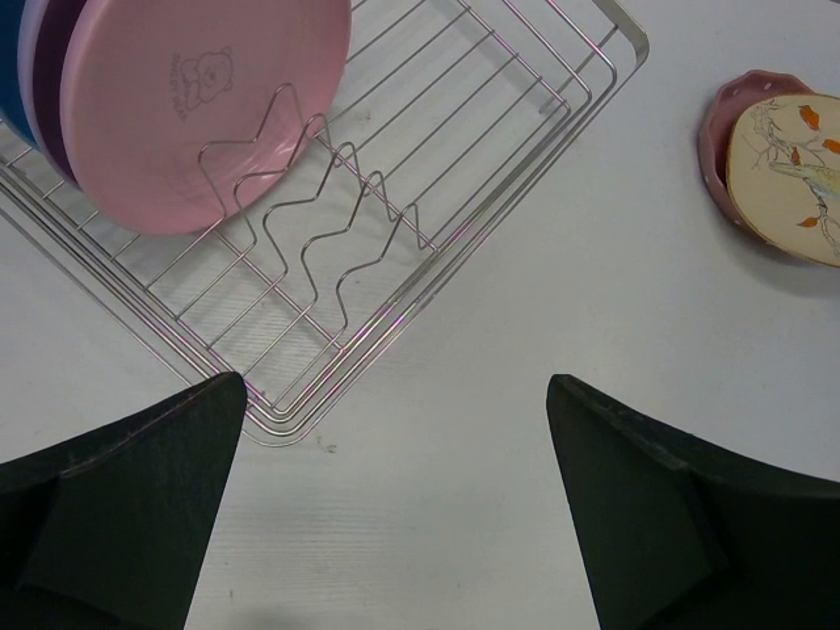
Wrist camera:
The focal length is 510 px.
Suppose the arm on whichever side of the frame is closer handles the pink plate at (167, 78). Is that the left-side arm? Yes.
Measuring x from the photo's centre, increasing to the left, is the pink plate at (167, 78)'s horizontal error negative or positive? Positive.
